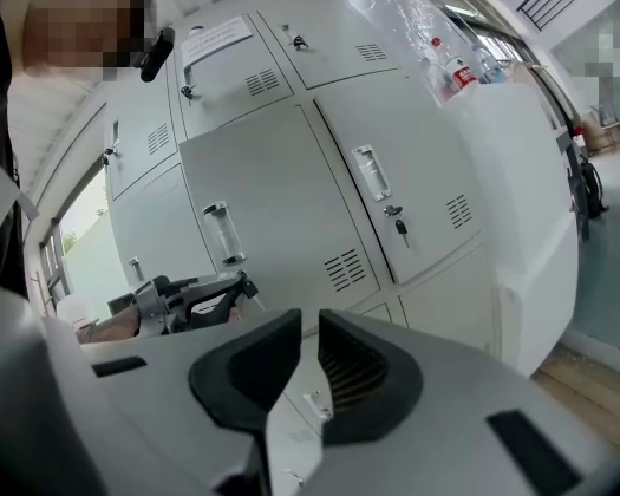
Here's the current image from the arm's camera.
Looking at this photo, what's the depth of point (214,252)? The z-distance from the camera to point (214,252) is 0.336 metres.
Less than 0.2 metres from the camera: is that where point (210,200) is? no
